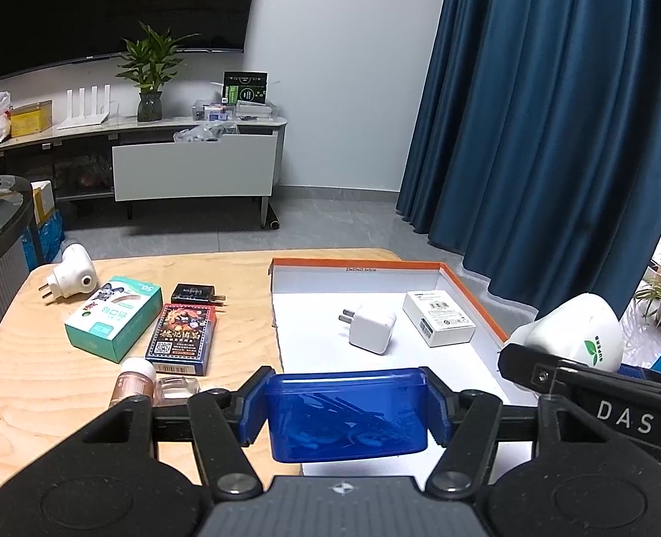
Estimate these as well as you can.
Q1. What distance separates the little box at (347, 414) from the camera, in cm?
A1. Maybe 12.0 centimetres.

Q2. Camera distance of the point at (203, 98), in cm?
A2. About 147.9 centimetres.

